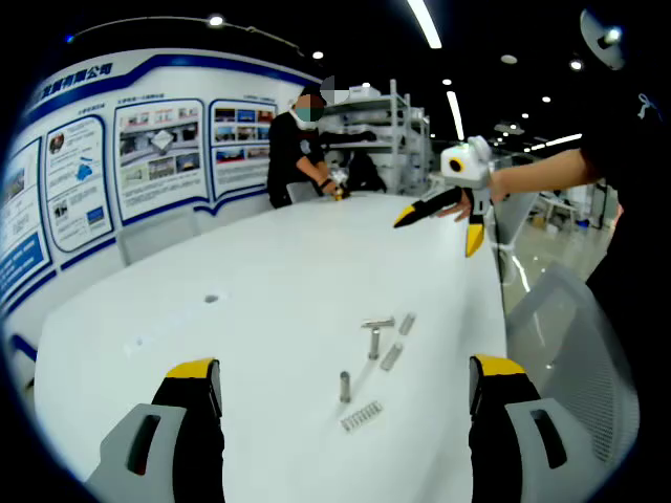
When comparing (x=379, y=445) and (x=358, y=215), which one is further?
(x=358, y=215)

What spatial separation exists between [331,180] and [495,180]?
4.245ft

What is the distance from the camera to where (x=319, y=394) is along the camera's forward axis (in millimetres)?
257

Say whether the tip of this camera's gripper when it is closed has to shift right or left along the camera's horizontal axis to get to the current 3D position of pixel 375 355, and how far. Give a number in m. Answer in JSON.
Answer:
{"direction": "right", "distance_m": 0.048}

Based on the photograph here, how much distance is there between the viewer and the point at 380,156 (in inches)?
106.19

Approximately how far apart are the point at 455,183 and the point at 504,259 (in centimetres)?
106.6

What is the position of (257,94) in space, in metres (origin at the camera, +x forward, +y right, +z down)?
(1.989, -1.001, -1.929)

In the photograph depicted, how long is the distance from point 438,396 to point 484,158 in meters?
0.35

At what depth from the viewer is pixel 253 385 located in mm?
262

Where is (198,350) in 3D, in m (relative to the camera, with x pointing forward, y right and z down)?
(0.308, -0.252, 0.165)

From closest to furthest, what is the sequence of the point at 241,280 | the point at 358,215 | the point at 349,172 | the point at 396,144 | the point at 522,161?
the point at 241,280, the point at 358,215, the point at 396,144, the point at 349,172, the point at 522,161

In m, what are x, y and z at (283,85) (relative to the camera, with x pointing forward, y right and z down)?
(2.245, -0.773, -2.289)

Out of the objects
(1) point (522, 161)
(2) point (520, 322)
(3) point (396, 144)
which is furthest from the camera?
(1) point (522, 161)

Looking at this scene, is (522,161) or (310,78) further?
(522,161)

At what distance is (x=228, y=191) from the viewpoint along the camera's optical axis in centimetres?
212.0

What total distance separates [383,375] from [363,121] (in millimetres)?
3707

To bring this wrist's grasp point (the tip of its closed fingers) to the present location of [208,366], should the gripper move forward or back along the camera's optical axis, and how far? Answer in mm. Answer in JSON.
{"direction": "back", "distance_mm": 32}

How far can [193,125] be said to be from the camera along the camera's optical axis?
4.958 ft

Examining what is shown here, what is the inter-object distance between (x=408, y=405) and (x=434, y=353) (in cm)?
10.6

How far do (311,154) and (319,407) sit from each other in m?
1.58

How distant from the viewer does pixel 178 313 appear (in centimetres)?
39.3

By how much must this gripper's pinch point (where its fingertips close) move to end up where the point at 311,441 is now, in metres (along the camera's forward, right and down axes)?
(0.075, -0.038, 0.156)

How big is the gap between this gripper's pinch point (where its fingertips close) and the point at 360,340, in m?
0.25

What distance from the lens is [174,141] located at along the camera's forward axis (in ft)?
4.62

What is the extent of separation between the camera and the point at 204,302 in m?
0.44

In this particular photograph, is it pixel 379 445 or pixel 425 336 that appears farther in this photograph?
pixel 425 336

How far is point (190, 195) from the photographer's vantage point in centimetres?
174.3
